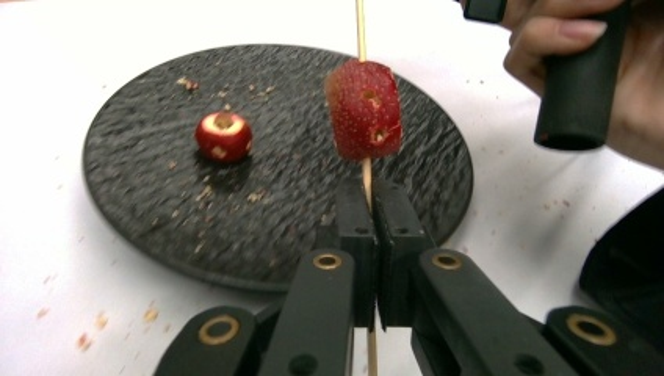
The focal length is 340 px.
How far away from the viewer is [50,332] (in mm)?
125

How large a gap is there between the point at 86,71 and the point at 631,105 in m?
0.322

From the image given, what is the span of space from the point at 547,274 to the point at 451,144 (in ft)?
0.287

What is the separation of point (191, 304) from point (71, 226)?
72 mm

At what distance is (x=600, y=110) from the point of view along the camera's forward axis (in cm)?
12.2

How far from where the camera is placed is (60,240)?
0.151m

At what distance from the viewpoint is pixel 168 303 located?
0.455 feet

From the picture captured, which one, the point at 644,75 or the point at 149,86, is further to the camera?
the point at 149,86

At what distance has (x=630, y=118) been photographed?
13.2cm

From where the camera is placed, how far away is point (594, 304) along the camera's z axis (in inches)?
6.52

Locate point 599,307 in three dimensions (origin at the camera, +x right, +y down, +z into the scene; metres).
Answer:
(0.130, 0.058, 0.164)

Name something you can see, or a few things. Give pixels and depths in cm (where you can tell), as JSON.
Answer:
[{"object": "loose fruit", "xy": [223, 135], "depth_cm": 17.6}, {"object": "skewer", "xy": [360, 27]}]

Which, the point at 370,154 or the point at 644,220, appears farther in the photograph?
the point at 644,220

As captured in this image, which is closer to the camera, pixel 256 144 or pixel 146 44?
pixel 256 144

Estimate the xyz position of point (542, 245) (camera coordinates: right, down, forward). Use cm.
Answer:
(11.7, 3.2, 18.8)

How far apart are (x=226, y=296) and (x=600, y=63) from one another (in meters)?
0.170

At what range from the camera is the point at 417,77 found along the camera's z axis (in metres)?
0.311

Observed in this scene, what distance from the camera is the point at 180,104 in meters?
0.209
